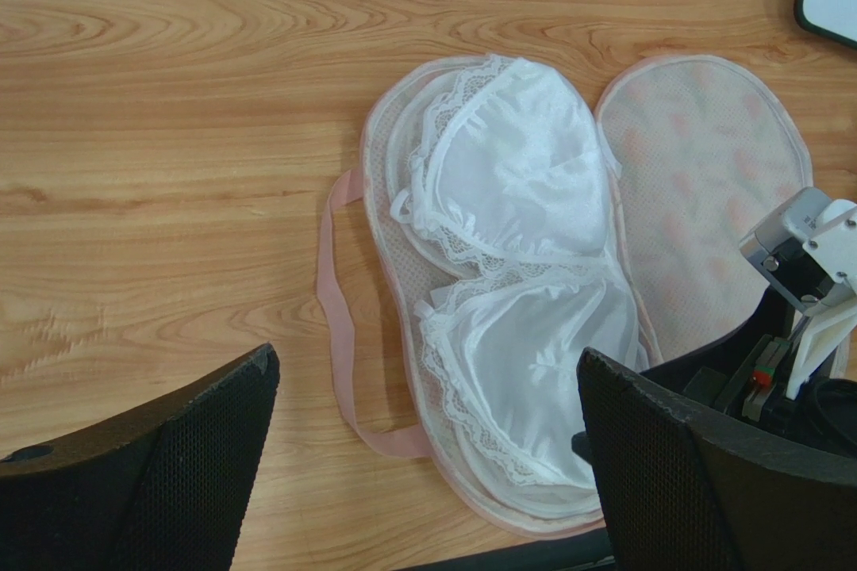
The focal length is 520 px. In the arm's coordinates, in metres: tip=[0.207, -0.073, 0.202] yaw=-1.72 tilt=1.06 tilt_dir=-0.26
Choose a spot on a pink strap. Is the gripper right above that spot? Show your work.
Pink strap: at (402, 442)
Where the gripper would land: (371, 368)
Gap right in the image ≈ 0.021 m
Gap up in the image ≈ -0.047 m
Image right, in the arm's axes = (cos(yaw), sin(yaw)) = (cos(-1.72), sin(-1.72)) = (-0.149, -0.989)
Image up, in the arm's axes = (-sin(yaw), cos(yaw)) = (0.989, -0.149)
Move = gap right × image right + gap up × image up = 0.021 × (-0.149, -0.989) + (-0.047) × (0.989, -0.149) = (-0.050, -0.014) m
Goal = tip + move = (0.207, -0.073) + (-0.050, -0.014) = (0.157, -0.087) m
Distance to move = √((-0.050)² + (-0.014)²) = 0.052 m
Lined up (within 0.02 m)? 0.052 ≥ 0.02, so no
